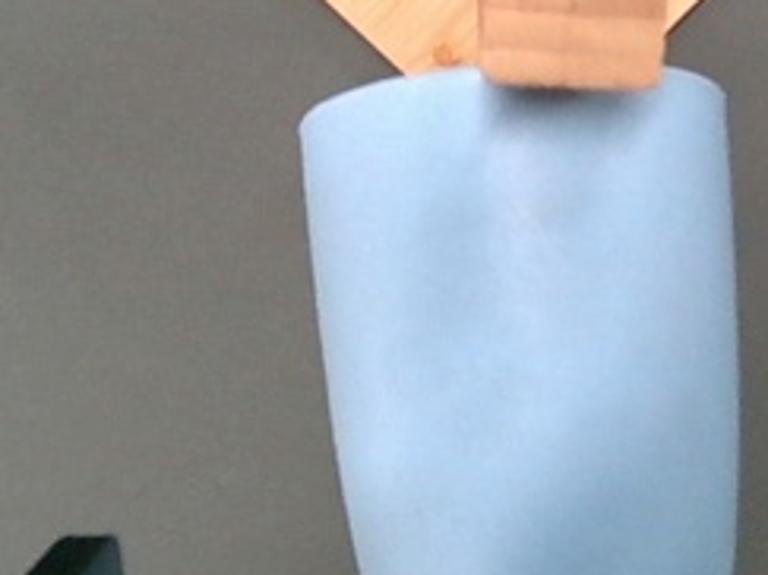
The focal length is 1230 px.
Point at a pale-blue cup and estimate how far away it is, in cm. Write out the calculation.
Pixel: (519, 244)
Opposite edges: (334, 428), (737, 401)
Size in pixels = sqrt((737 - 334)**2 + (428 - 401)**2) = 404 px
True size ~ 6.9 cm
Depth = focal length * true size / size in pixels = 1230 * 6.9 / 404 = 21.0 cm
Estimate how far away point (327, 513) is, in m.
0.551
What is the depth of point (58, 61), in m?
0.502
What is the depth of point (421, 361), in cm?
19.6
